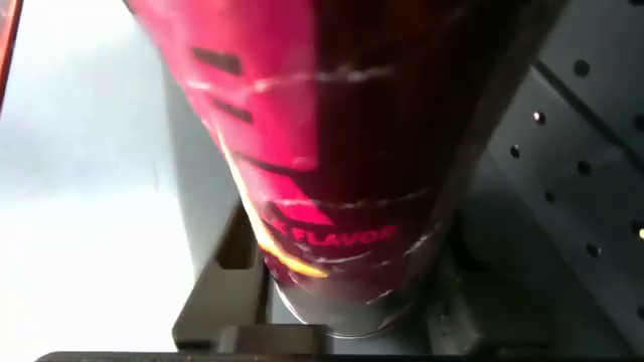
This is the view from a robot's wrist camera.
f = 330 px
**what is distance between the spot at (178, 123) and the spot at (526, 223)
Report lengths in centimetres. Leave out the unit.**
22.3

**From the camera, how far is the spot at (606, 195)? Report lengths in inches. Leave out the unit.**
4.4

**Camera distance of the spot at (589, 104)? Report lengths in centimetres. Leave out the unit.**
10.8

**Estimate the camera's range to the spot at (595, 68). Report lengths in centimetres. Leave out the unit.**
10.3

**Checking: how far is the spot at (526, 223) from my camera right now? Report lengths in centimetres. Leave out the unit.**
15.3

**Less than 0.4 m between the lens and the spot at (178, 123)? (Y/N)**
Y

